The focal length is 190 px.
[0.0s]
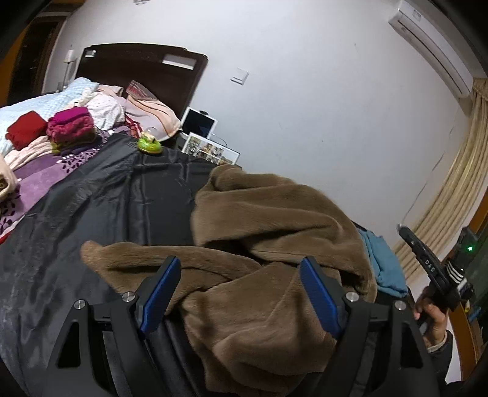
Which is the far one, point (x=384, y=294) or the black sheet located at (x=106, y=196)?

point (x=384, y=294)

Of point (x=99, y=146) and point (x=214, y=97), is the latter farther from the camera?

yep

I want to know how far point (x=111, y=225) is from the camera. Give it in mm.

237 millimeters

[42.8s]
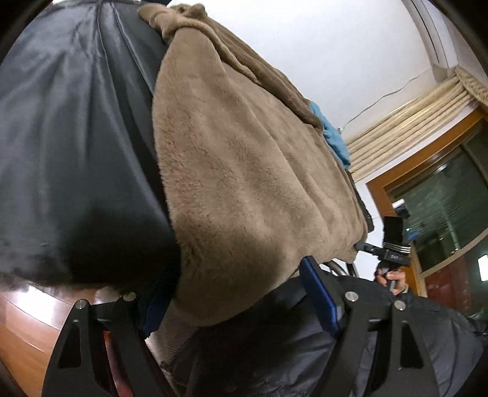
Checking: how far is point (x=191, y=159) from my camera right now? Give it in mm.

76 millimeters

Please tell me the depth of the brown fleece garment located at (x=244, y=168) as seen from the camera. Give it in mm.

97 millimeters

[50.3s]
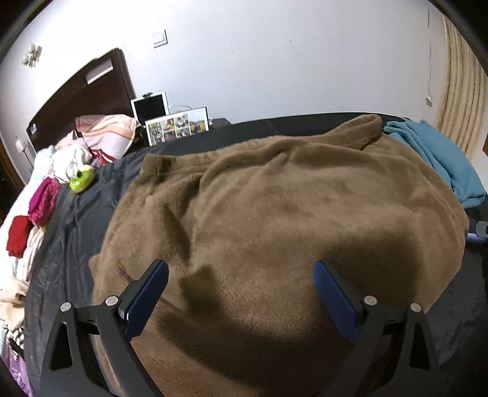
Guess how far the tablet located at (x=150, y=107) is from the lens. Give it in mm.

718 millimeters

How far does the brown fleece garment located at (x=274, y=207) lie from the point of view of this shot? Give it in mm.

158 millimeters

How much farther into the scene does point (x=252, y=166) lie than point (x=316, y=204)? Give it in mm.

57 millimeters

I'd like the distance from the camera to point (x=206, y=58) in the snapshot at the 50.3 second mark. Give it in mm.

683 millimeters

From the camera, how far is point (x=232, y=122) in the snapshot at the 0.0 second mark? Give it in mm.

1089 millimeters

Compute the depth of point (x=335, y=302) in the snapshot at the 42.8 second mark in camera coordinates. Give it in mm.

66 millimeters

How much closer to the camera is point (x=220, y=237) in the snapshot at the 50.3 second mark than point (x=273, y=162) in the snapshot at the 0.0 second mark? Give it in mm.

1000 millimeters

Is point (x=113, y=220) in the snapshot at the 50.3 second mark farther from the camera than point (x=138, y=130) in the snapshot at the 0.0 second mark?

nope

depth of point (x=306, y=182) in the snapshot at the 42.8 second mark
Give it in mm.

156 millimeters

